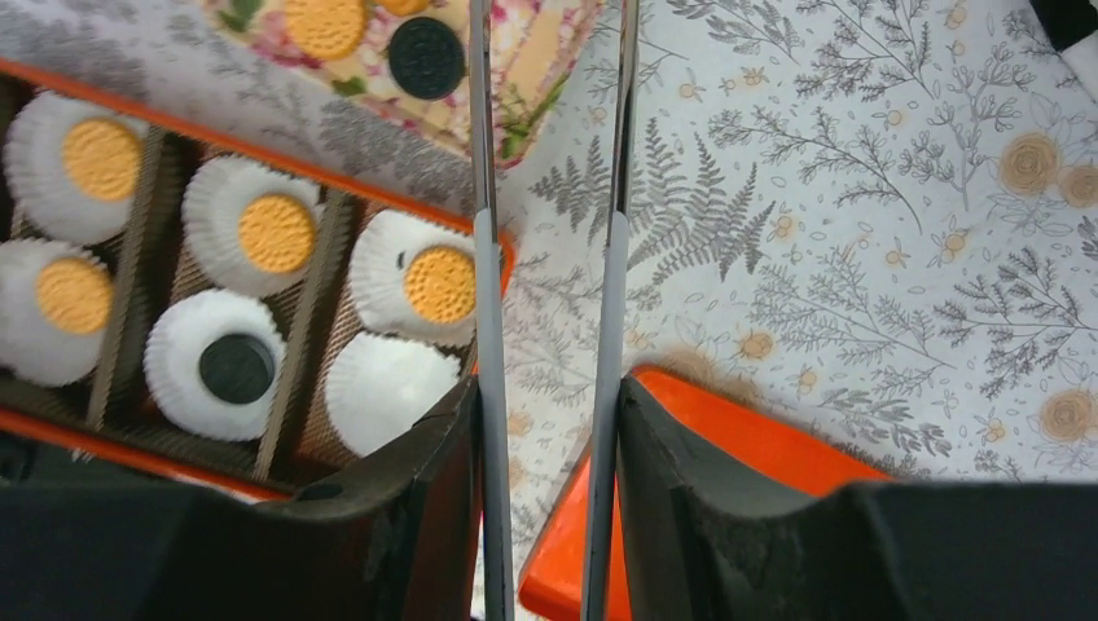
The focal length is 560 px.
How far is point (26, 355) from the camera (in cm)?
36.3
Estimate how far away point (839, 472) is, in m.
0.396
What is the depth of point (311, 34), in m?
0.326
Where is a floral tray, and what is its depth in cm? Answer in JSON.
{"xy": [539, 26], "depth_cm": 33.8}
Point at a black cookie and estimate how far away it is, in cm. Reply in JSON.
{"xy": [238, 361], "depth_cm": 36.4}
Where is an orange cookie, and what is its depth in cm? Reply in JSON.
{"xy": [440, 278], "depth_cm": 35.4}
